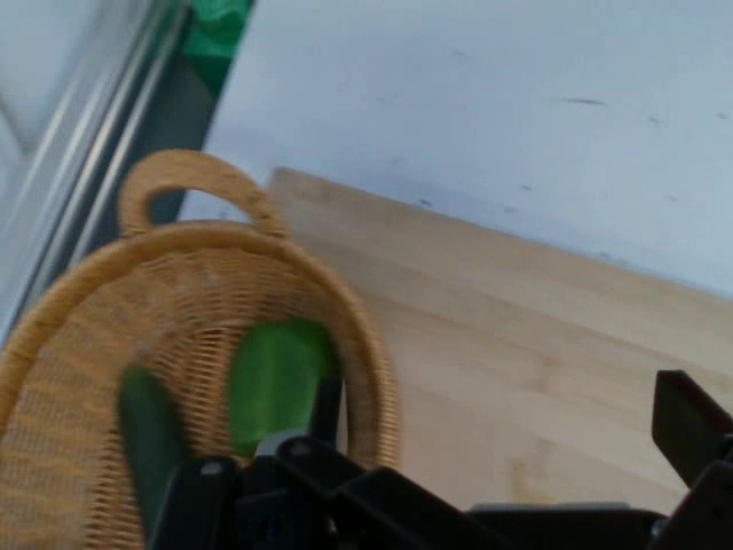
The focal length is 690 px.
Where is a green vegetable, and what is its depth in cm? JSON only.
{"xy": [276, 377], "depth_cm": 38.6}
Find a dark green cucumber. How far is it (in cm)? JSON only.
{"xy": [149, 442], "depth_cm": 42.5}
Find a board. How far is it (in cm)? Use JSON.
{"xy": [517, 343], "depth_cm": 43.0}
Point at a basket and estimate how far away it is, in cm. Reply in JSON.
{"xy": [343, 311], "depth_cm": 41.0}
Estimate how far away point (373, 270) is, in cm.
47.3
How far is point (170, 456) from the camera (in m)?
0.421
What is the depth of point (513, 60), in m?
0.513
